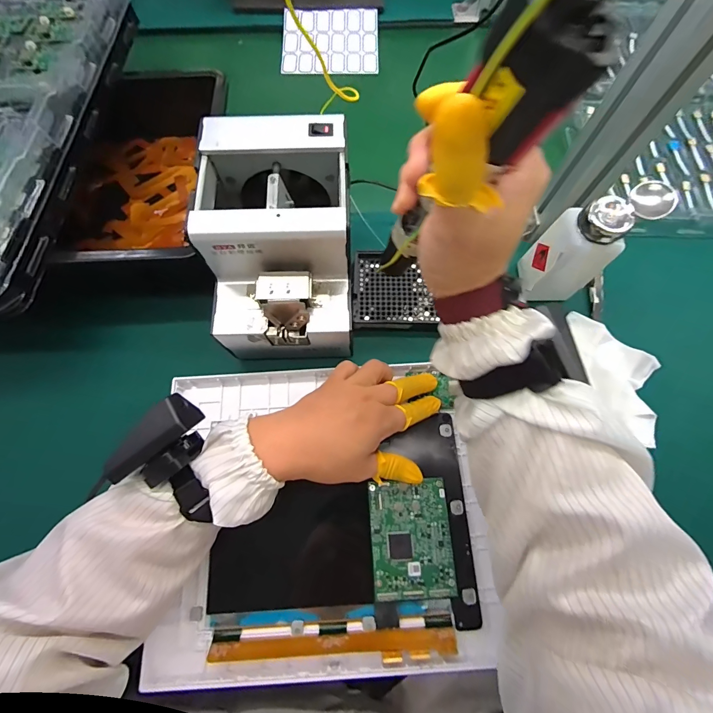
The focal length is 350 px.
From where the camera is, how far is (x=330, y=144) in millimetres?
291

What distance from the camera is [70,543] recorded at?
247 mm

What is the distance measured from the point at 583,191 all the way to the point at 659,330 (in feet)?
1.730

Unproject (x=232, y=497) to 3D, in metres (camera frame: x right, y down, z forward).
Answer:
(-0.086, 0.097, 0.245)

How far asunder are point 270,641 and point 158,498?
15.9cm

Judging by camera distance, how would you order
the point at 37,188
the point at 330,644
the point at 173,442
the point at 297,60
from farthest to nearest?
the point at 297,60, the point at 37,188, the point at 330,644, the point at 173,442

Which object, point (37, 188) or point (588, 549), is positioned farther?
point (37, 188)

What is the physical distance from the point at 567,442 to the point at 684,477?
677 millimetres

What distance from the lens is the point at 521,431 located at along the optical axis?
223 mm

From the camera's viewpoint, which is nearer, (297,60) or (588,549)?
(588,549)

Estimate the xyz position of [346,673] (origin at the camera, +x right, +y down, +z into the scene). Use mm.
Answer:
(-8, 253, 289)

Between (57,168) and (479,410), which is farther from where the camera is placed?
(57,168)

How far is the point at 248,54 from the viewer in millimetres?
601

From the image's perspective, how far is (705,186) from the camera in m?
0.471

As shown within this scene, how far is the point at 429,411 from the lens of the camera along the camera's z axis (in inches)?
13.38

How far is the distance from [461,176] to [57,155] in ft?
1.345

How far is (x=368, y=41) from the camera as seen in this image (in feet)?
1.899

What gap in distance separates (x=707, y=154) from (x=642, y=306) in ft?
0.989

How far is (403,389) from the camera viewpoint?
32.5cm

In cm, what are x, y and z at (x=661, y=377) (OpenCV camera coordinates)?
(60.2, 4.1, 70.5)

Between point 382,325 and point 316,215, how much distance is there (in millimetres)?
156

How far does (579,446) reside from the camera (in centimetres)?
21.9

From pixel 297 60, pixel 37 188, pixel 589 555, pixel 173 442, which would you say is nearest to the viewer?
pixel 589 555
